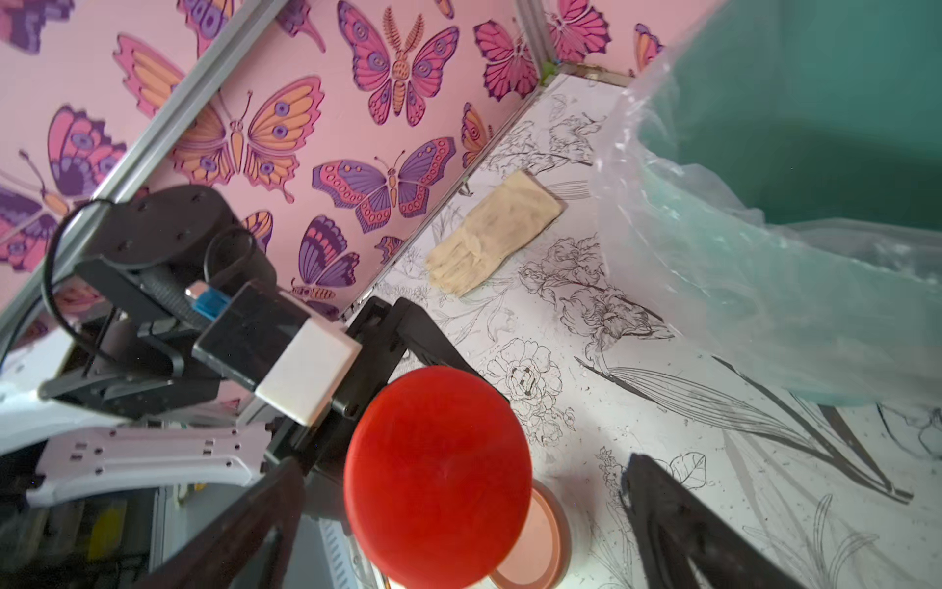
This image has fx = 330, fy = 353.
Where would the round red lid be in the camera's coordinate system (x forward, y left, z up)? Give x, y, z in cm.
(11.1, 0.9, -5.8)
